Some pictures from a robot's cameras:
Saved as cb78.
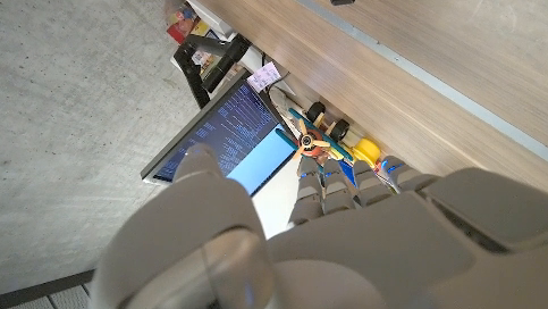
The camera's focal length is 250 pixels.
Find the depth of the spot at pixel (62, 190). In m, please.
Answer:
1.25
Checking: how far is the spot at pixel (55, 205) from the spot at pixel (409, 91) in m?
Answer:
1.59
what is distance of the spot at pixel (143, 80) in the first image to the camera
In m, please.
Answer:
1.25
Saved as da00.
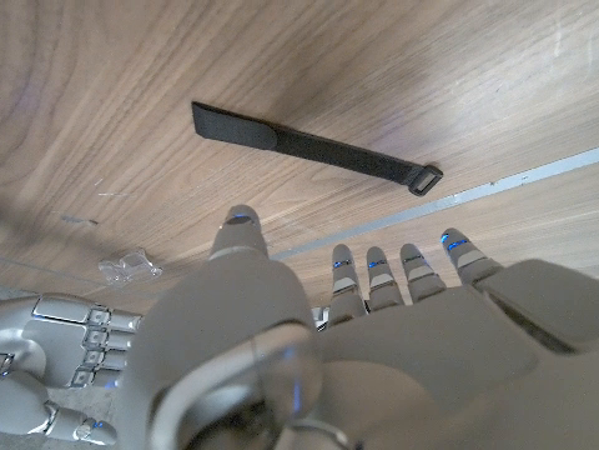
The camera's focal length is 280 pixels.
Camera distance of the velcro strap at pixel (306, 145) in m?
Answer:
0.22
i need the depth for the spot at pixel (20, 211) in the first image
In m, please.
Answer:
1.15
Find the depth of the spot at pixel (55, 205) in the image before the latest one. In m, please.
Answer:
1.26
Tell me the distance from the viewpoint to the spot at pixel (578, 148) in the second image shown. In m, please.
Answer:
0.19
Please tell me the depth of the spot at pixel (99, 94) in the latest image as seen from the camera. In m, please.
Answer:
0.21
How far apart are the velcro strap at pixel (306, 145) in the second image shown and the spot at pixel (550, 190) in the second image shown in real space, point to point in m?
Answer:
0.23
